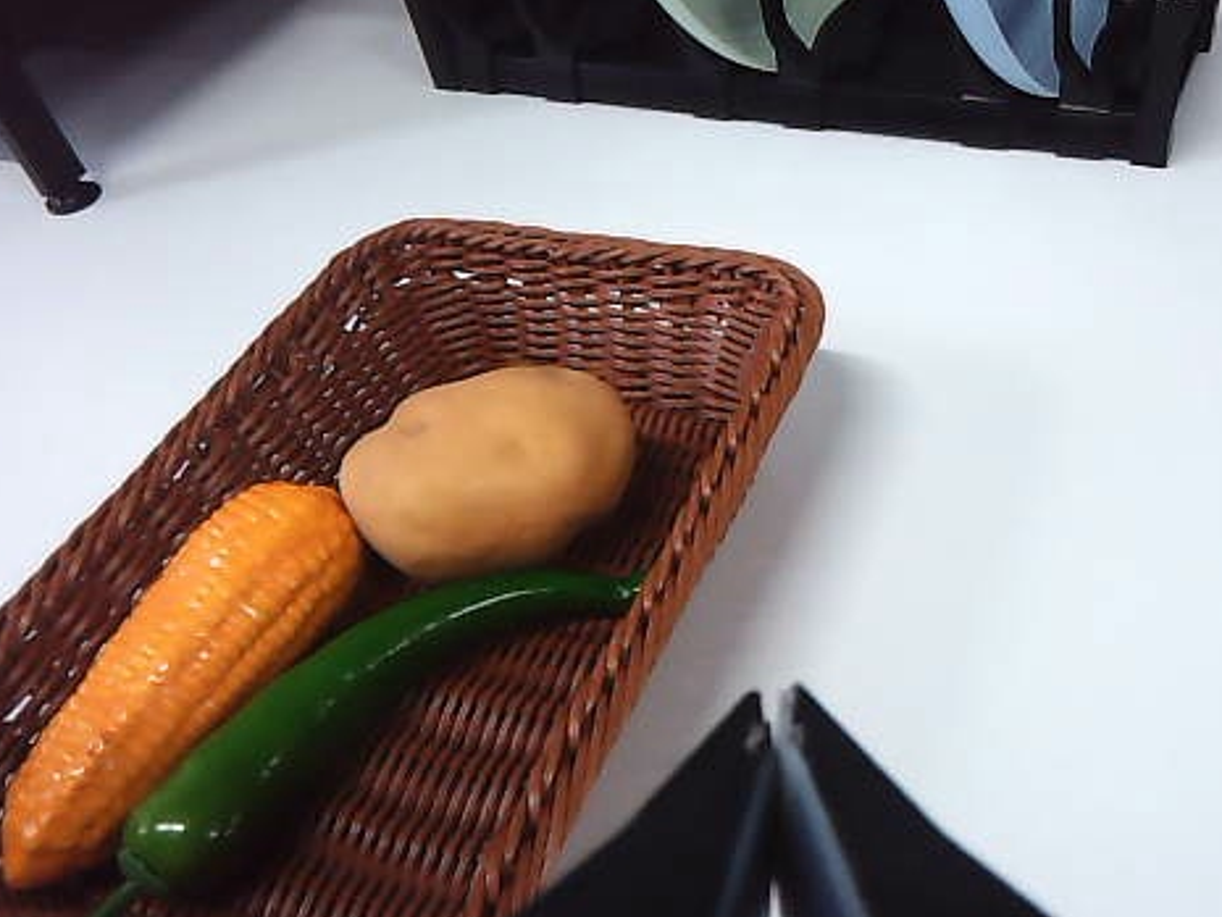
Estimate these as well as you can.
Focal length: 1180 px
The distance from the camera to the tan potato is 355 mm.
Measured along its longest side, the tan potato is about 91 mm.
The camera sees the orange corn at a depth of 332 mm.
The span of the tan potato from edge to edge is 61 mm.
